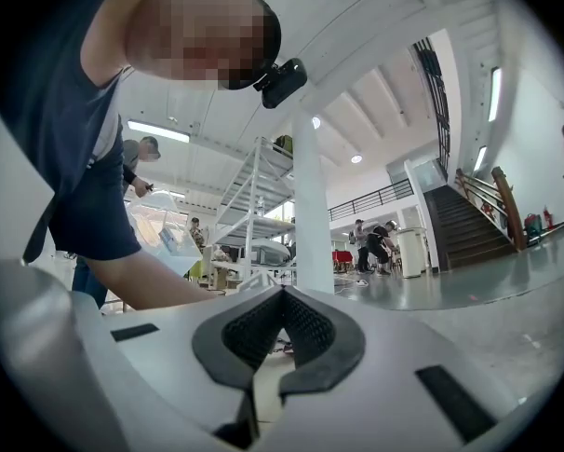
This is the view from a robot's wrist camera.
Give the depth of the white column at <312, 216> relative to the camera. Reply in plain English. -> The depth of the white column at <312, 216> is 1.21 m.
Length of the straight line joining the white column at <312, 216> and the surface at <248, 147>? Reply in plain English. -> The actual distance between the white column at <312, 216> and the surface at <248, 147> is close to 2.35 m.
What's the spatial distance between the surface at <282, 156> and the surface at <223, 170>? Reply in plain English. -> The direct distance between the surface at <282, 156> and the surface at <223, 170> works out to 2.42 m.
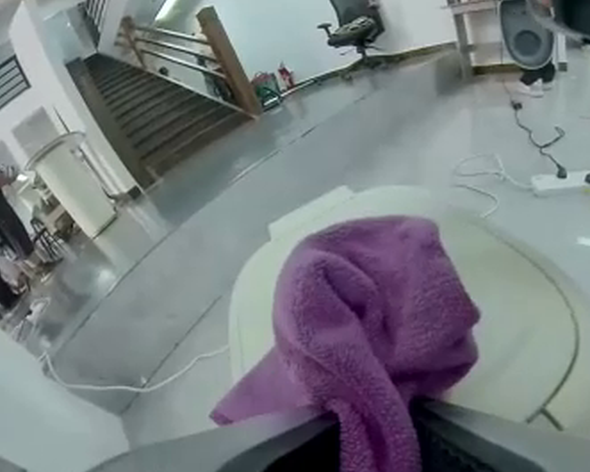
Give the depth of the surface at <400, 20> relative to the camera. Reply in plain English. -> The depth of the surface at <400, 20> is 2.36 m.
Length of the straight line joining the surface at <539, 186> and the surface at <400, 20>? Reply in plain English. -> The actual distance between the surface at <539, 186> and the surface at <400, 20> is close to 2.79 m.
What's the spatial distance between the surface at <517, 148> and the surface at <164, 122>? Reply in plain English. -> The direct distance between the surface at <517, 148> and the surface at <164, 122> works out to 3.44 m.
